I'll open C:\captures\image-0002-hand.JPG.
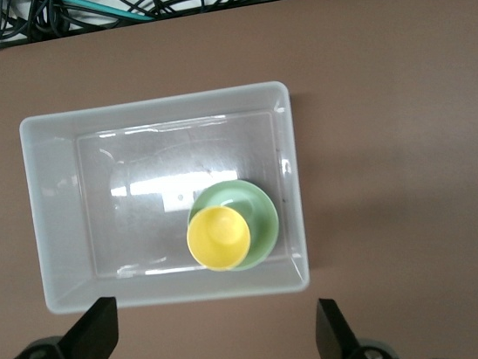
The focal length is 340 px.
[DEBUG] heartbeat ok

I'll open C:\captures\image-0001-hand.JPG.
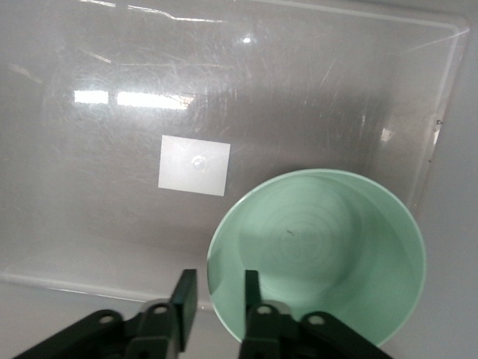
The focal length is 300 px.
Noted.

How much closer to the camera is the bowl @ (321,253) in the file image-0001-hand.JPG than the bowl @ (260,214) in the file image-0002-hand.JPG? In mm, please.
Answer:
233 mm
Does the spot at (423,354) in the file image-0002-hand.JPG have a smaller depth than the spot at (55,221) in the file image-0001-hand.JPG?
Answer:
no
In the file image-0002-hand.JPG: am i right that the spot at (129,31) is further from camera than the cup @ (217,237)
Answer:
yes
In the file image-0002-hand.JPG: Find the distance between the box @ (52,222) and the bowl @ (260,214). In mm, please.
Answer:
271 mm
